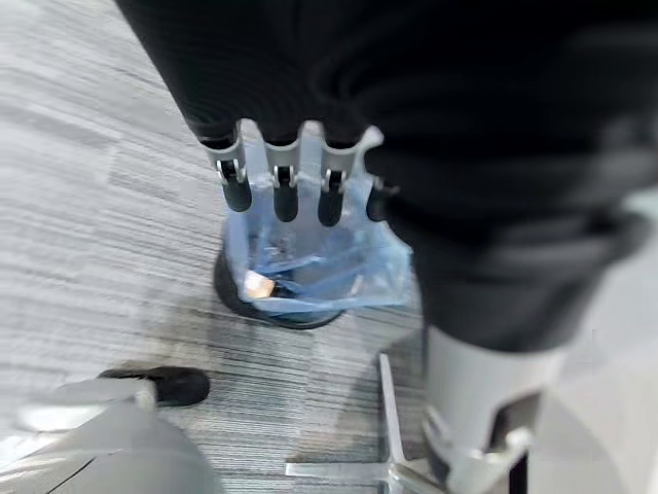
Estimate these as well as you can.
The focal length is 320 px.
Of point [479, 343] and point [350, 332], the one sitting further away is point [350, 332].
Seen from the camera, point [177, 240] lies at a depth of 579 mm.
Relative to the camera, point [379, 379] sits at a depth of 705 mm.
